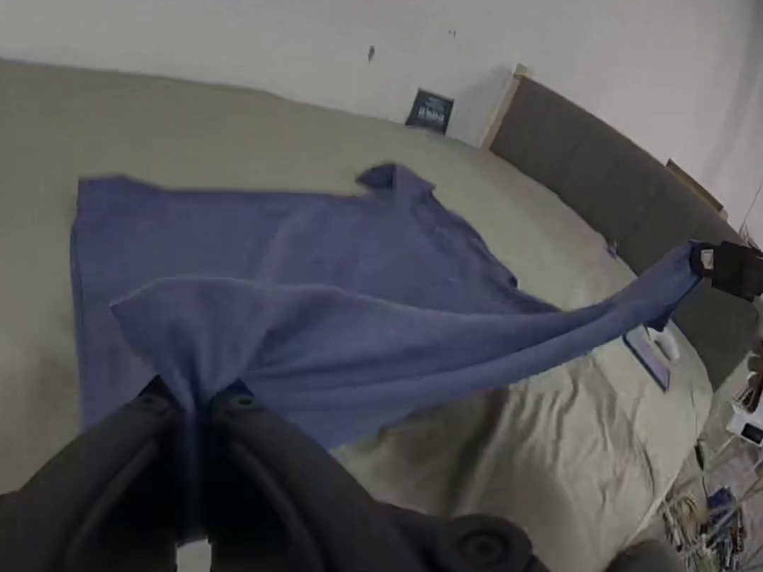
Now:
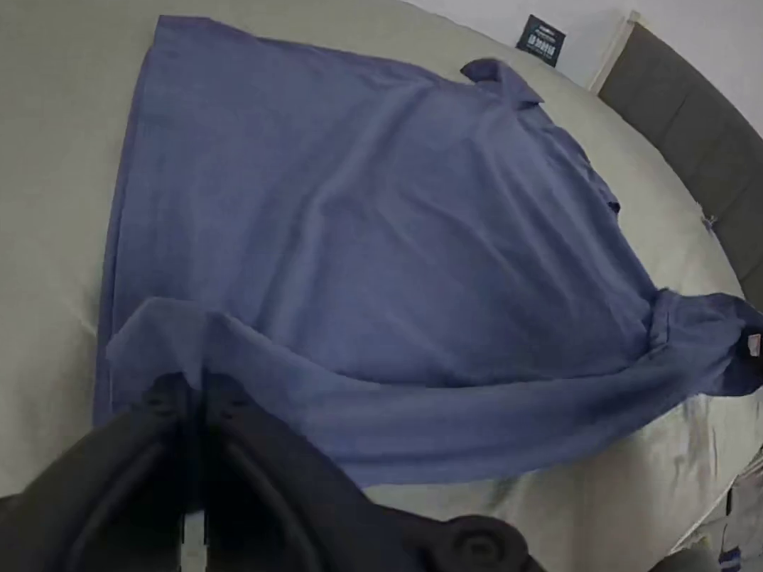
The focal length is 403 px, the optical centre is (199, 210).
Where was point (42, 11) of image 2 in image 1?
out of view
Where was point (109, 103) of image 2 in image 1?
[40, 307]
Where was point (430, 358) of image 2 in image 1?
hidden
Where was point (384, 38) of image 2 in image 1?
[284, 160]
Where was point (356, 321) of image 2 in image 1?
hidden
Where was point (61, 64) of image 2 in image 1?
out of view
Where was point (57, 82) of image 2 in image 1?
out of view
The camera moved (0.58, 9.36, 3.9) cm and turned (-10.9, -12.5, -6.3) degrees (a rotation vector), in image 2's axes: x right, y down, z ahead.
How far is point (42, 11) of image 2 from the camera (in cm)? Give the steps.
Match in image 1: out of view, so can't triangulate
Depth ≈ 43.2 cm
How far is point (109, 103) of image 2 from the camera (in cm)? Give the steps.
Match in image 1: (40, 307)
Lens distortion: too large to triangulate
Depth ≈ 31.2 cm
